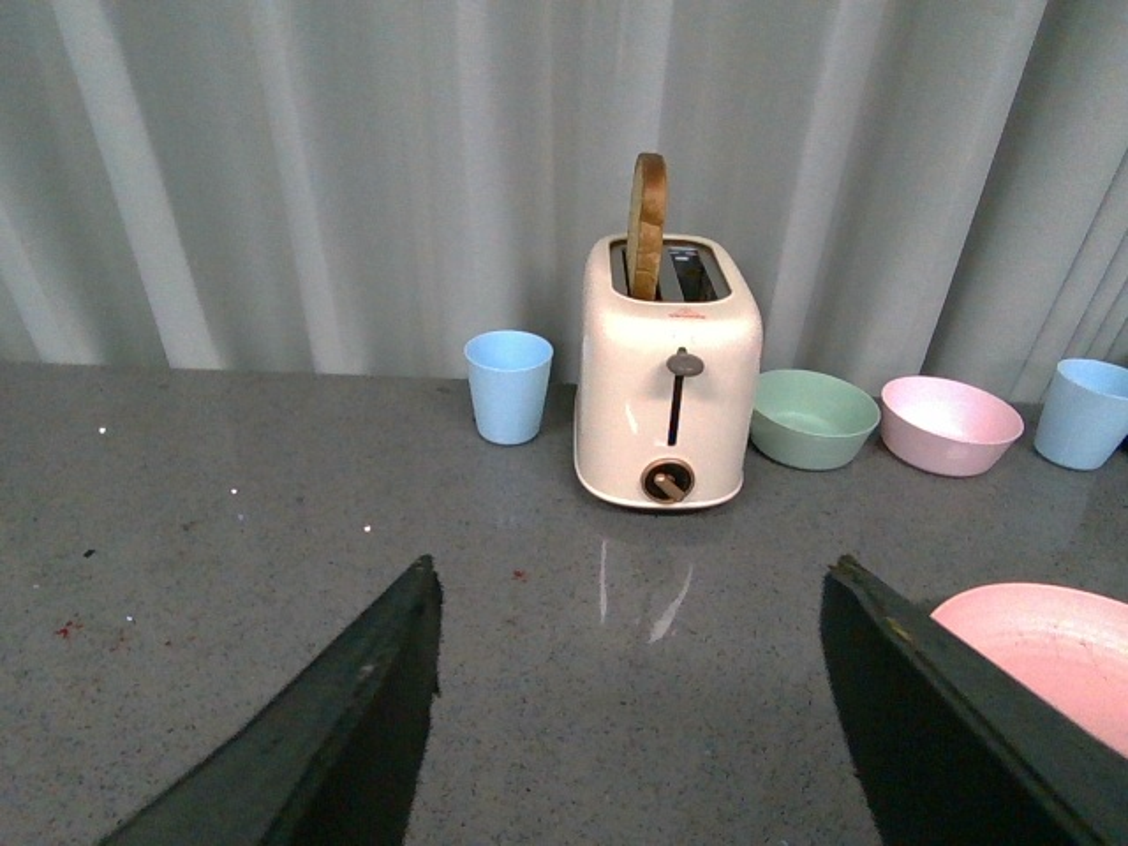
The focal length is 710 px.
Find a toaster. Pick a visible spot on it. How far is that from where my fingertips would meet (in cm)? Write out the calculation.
Where the fingertips would meet: at (625, 581), depth: about 10.2 cm
Toaster: at (672, 362), depth: about 45.9 cm
Ahead = object depth - fingertip depth = 45.9 - 10.2 = 35.7 cm
Right of the fingertips: about 6.2 cm
Down from the fingertips: about -6.8 cm
Total distance = sqrt(ahead^2 + right^2 + down^2) = sqrt(35.7^2 + 6.2^2 + (-6.8)^2) = 36.9 cm
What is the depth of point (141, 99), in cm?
59.8
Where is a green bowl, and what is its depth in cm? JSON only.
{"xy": [813, 418], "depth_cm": 70.6}
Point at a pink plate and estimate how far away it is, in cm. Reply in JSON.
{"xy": [1060, 638], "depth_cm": 44.8}
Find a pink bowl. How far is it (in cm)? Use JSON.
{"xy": [954, 418], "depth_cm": 69.1}
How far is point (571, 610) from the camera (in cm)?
47.6
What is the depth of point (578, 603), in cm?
48.3
